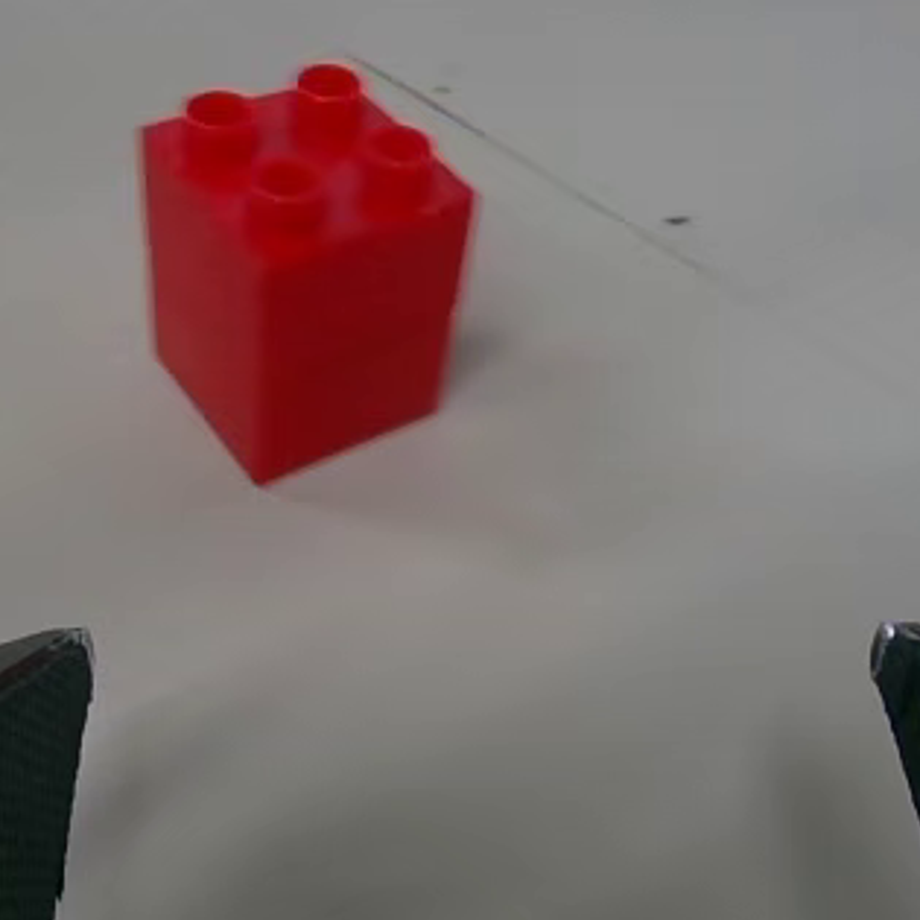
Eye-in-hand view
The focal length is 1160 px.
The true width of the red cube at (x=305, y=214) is 1.6 inches.
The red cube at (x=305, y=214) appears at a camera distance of 5.0 inches.
